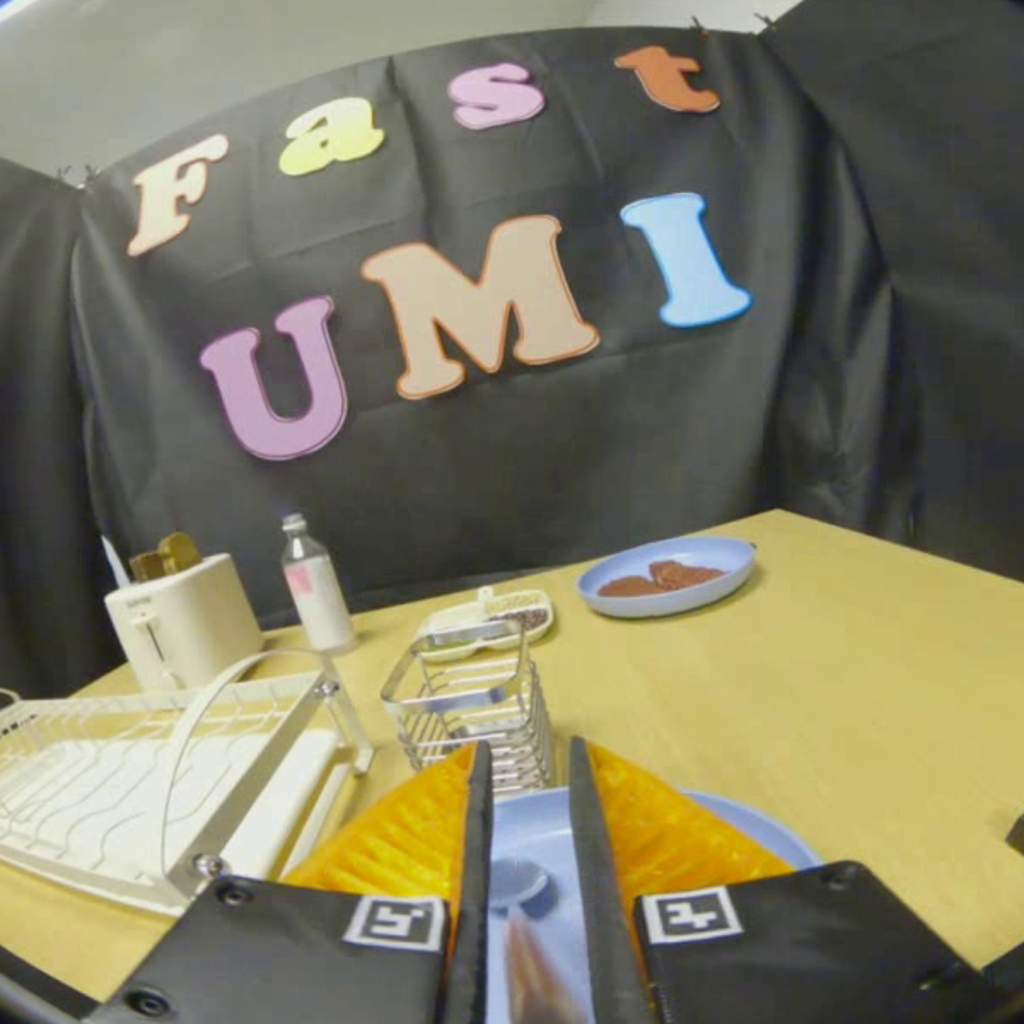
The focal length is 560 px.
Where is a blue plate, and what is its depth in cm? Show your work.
Location: (702, 552)
Edge pixels: (579, 592), (751, 563)
Size in pixels = √((751 - 579)² + (592 - 563)²) = 174 px
Physical size ≈ 19.0 cm
Distance from the camera = focal length · physical size / size in pixels = 560 · 19.0 / 174 = 61.1 cm
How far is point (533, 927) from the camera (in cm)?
17.5
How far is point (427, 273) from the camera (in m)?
0.90
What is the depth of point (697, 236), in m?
0.82
